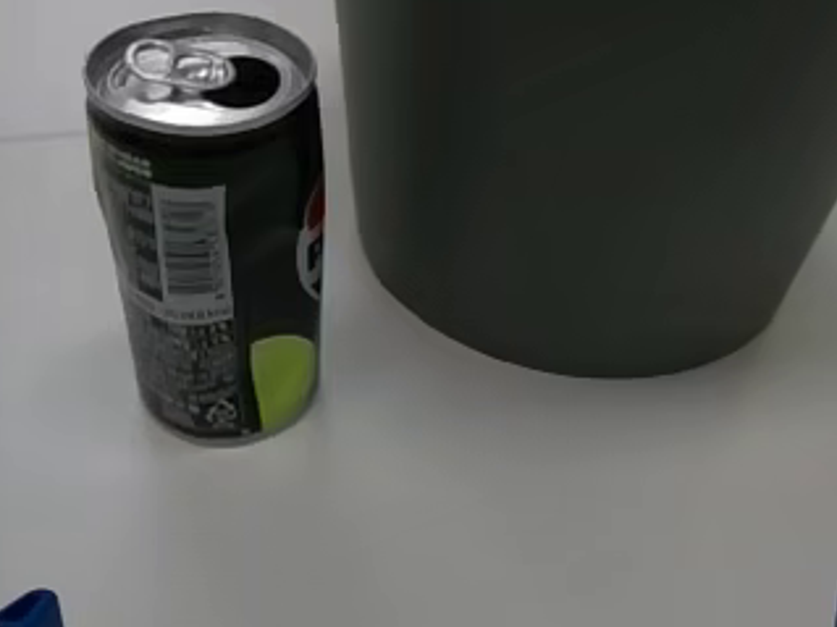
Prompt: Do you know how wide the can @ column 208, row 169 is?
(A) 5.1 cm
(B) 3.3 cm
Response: A

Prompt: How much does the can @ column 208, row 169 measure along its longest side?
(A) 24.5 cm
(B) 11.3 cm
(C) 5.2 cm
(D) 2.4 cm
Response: B

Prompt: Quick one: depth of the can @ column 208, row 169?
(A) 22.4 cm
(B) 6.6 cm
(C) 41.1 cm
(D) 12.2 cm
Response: A

